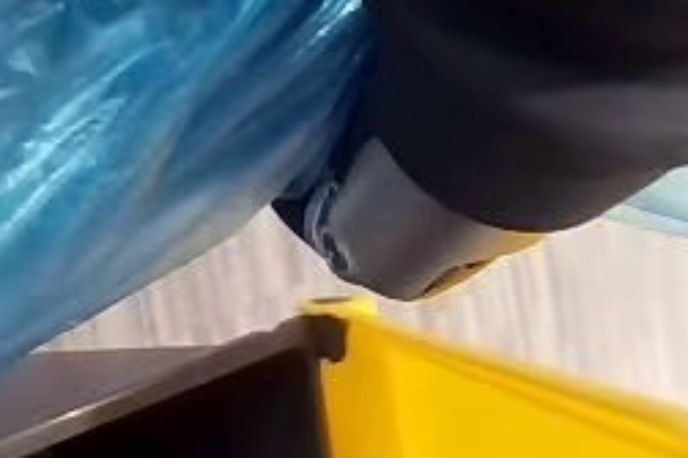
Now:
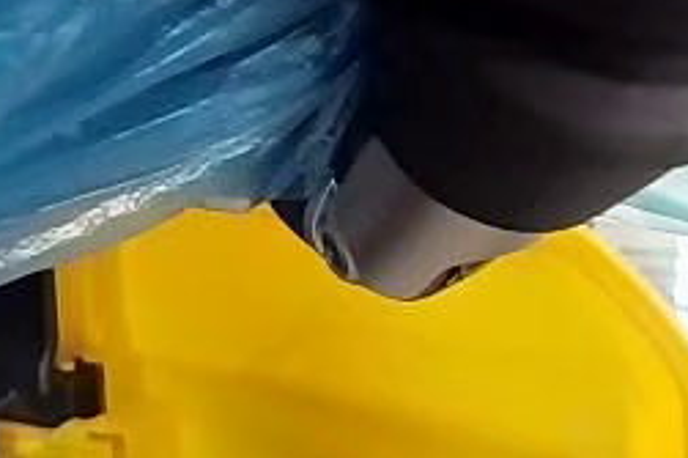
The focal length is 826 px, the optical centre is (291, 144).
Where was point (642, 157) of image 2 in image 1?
on the gripper
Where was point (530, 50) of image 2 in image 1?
on the gripper
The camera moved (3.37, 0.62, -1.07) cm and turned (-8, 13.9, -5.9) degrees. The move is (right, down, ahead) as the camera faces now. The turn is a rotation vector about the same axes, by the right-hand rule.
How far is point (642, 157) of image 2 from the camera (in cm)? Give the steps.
Match in image 1: it moves with the camera, so can't triangulate
Depth by eye ~ 10.1 cm
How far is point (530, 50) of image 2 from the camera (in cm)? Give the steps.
Match in image 1: it moves with the camera, so can't triangulate
Depth by eye ~ 9.4 cm
